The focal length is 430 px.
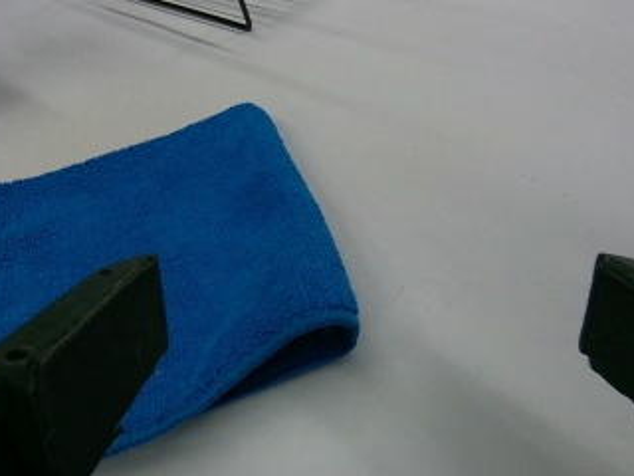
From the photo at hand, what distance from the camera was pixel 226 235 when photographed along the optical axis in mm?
182

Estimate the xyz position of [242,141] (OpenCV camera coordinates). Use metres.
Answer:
(-0.037, -0.048, 0.216)

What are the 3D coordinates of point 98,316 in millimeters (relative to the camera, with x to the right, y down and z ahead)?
(-35, 13, 70)

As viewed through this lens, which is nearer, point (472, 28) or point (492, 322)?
point (492, 322)

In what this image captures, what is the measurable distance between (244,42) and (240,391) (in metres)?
0.258

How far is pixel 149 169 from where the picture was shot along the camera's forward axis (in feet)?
0.720

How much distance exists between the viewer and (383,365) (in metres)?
0.148

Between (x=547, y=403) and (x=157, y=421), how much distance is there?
12.5 cm

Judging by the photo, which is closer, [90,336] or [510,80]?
[90,336]

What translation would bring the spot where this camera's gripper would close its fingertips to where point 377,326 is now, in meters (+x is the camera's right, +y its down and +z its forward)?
(0.009, 0.026, 0.046)

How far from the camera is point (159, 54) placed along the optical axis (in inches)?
13.02

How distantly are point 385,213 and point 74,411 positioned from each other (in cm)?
14.7

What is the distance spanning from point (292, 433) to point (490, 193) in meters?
0.127

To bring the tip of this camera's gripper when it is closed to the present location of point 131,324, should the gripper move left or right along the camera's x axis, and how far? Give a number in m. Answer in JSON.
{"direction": "left", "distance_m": 0.046}

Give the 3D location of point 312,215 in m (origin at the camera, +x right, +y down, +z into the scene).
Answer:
(-0.002, -0.009, 0.173)

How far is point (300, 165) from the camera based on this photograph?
0.221 meters

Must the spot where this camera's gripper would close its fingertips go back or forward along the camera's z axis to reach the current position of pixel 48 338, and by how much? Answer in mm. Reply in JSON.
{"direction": "back", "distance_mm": 49}

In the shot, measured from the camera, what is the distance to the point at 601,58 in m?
0.229

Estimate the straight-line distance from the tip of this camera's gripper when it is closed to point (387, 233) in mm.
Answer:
74

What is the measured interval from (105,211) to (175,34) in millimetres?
206

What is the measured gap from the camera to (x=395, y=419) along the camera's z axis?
5.38 inches

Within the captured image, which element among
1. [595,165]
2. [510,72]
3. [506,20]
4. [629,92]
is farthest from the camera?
[506,20]

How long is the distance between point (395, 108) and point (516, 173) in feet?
0.254

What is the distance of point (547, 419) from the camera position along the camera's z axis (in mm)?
128

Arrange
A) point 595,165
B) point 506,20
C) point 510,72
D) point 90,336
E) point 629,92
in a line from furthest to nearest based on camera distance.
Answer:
point 506,20 > point 510,72 > point 629,92 > point 595,165 > point 90,336

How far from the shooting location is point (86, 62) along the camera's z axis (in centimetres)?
34.5
